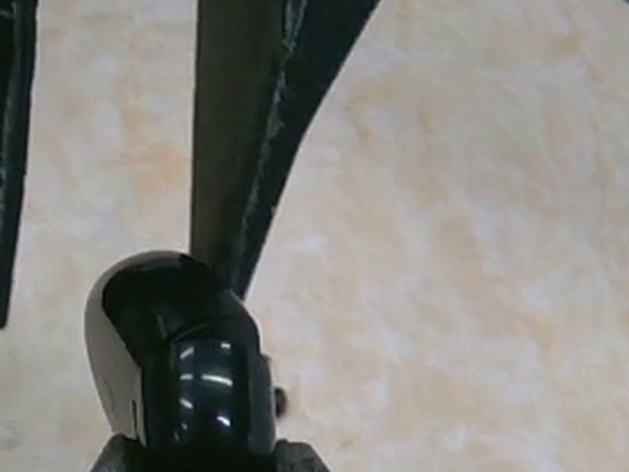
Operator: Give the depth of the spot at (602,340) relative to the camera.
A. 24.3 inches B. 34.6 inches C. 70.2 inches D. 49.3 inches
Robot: A. 24.3 inches
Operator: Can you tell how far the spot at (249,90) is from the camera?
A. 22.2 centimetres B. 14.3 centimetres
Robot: B. 14.3 centimetres
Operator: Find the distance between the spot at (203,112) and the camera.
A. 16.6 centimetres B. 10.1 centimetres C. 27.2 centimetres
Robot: A. 16.6 centimetres
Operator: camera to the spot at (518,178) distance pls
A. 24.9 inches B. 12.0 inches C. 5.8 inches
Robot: A. 24.9 inches
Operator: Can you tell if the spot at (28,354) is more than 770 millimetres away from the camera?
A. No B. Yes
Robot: A. No
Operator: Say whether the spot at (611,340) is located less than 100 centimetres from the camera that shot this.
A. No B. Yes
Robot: B. Yes
